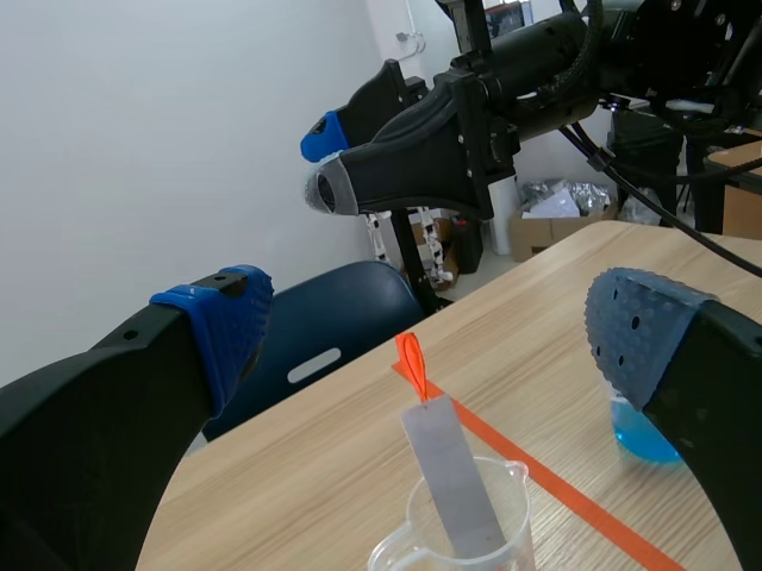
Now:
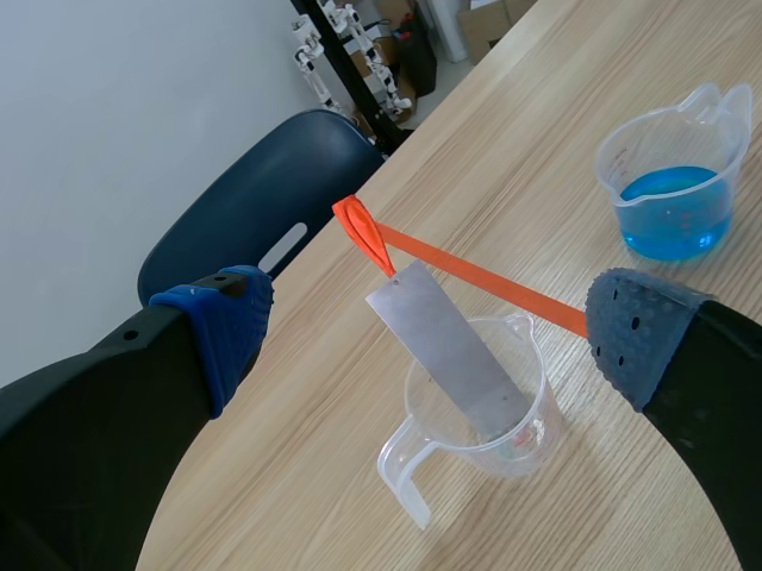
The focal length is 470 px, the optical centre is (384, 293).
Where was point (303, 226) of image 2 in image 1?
[337, 352]
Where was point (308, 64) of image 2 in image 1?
[375, 222]
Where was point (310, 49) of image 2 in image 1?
[379, 212]
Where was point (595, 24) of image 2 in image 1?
[620, 261]
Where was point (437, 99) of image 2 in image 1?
[481, 281]
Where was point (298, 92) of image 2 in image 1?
[357, 243]
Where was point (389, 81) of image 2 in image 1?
[439, 254]
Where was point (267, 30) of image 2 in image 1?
hidden
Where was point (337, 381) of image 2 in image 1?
[339, 490]
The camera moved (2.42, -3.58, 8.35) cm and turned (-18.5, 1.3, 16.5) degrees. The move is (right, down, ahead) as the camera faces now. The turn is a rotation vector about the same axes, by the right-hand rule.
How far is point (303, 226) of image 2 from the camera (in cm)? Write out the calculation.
Same point in image 1: (337, 352)
Lens distortion: small
With the camera's turn undone = (337, 352) rotated by (18.5, -1.3, -16.5) degrees = (323, 214)
Disparity in x = 323 - 303 = 20 px
Pixels from centre = 323 - 384 = -61 px
Depth = (focal length · move right - pixels from centre · move ahead) / disparity = (470 · 2.42 - (-61) · 8.35) / 20 = (1137.4 - (-509.35)) / 20 = 1646.75 / 20 = 82.3 cm
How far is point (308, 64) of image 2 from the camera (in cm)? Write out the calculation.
Same point in image 1: (375, 222)
Lens distortion: small
With the camera's turn undone = (375, 222) rotated by (18.5, -1.3, -16.5) degrees = (317, 63)
Disparity in x = 317 - 308 = 9 px, too small to triangulate
Depth by eye ≈ 178.3 cm
